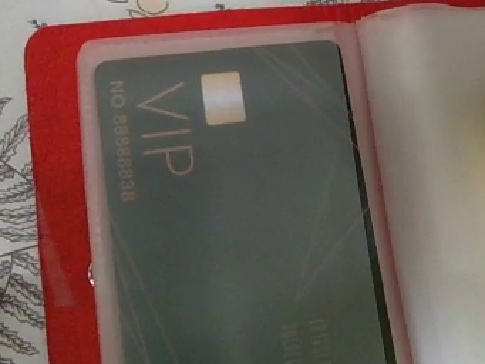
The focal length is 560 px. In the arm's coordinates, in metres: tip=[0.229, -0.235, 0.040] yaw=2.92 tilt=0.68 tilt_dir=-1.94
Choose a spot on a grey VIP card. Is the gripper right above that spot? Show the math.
Grey VIP card: at (258, 344)
Going straight down, the gripper lands at: (223, 308)
Gap right in the picture ≈ 0.007 m
Gap up in the picture ≈ -0.007 m
Picture right, in the arm's axes = (cos(yaw), sin(yaw)) = (cos(2.92), sin(2.92)) = (-0.976, 0.220)
Picture up, in the arm's axes = (-sin(yaw), cos(yaw)) = (-0.220, -0.976)
Move = gap right · picture right + gap up · picture up = 0.007 · (-0.976, 0.220) + (-0.007) · (-0.220, -0.976) = (-0.005, 0.008) m
Target = tip + move = (0.229, -0.235) + (-0.005, 0.008) = (0.224, -0.227) m
Length of the move = √((-0.005)² + 0.008²) = 0.009 m
Lined up (within 0.02 m)? 0.009 < 0.02, so yes
